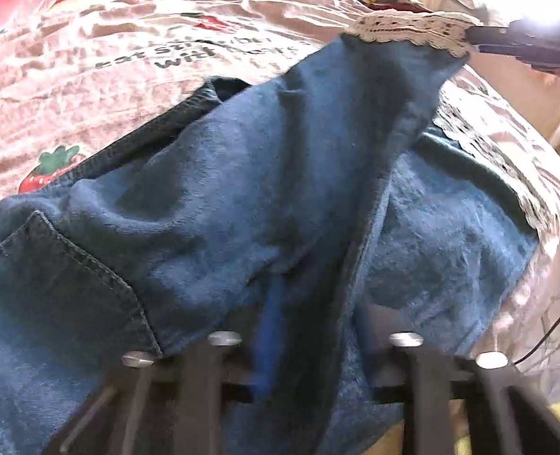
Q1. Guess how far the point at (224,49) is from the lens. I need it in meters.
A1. It's 0.258 meters away.

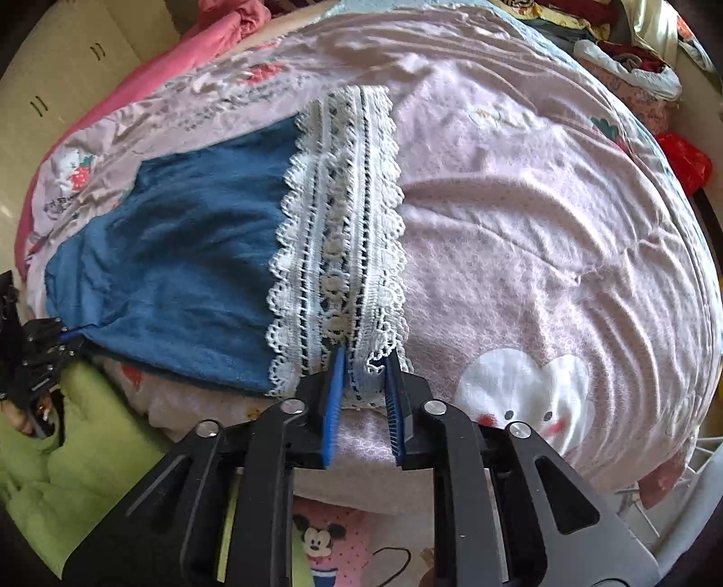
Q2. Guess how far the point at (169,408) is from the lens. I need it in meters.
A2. It's 0.158 meters away.

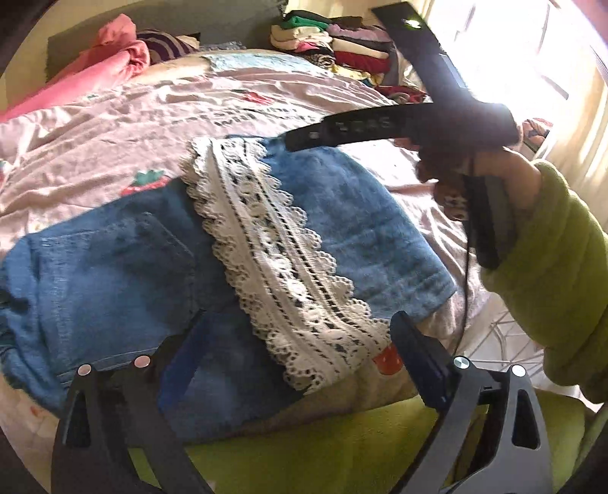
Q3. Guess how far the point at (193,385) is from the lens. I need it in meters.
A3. It's 0.097 meters away.

